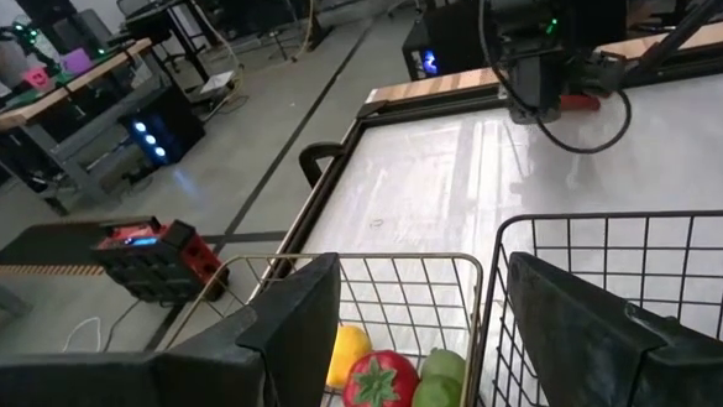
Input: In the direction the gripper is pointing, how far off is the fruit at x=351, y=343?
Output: 23.0 centimeters
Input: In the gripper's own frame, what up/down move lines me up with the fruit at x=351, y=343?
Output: Down 21.2 centimeters
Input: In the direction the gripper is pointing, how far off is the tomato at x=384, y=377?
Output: 17.0 centimeters
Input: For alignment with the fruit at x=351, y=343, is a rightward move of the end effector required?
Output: No
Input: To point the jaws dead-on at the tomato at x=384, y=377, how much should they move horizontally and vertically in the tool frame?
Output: Left 1.3 centimeters, down 19.8 centimeters
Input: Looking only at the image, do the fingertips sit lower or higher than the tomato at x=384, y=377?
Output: Higher
